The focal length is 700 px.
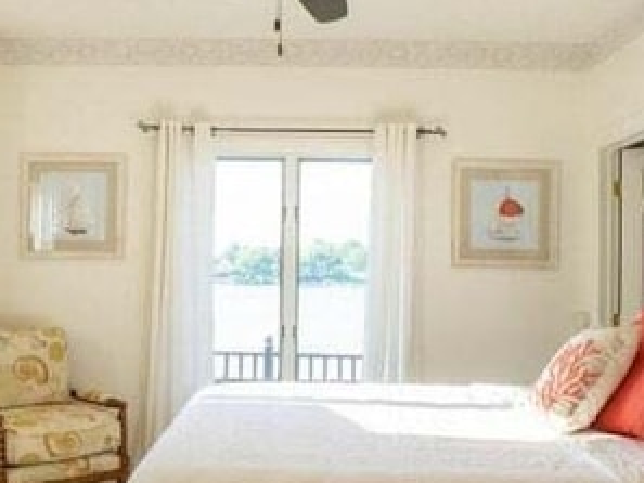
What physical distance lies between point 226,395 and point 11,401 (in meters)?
1.55

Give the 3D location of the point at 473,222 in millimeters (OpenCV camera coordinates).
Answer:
(878, -109, 4195)

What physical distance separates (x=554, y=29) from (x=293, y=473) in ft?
10.3

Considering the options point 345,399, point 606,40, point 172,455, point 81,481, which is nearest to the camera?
point 172,455

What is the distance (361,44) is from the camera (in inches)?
164

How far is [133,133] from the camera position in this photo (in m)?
4.15

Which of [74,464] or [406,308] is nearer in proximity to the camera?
[74,464]

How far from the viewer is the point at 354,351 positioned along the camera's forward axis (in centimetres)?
422

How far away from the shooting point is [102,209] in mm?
4109

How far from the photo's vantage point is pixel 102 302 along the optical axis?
161 inches

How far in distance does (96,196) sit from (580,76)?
2.93 m

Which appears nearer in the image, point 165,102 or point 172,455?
point 172,455

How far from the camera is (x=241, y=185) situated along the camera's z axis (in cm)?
423

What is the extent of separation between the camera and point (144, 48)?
4.13m

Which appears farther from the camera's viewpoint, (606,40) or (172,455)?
(606,40)

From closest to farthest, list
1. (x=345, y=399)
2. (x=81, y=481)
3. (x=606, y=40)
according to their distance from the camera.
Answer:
1. (x=345, y=399)
2. (x=81, y=481)
3. (x=606, y=40)

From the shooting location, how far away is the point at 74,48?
13.5 feet

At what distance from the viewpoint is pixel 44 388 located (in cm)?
366

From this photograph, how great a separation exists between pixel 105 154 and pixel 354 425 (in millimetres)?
2614

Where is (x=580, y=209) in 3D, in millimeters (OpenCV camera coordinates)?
(1491, -183, 4214)

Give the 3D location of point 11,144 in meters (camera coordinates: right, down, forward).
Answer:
(-1.86, -0.58, 4.12)

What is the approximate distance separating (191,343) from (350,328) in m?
0.95

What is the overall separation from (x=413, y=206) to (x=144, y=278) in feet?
5.35
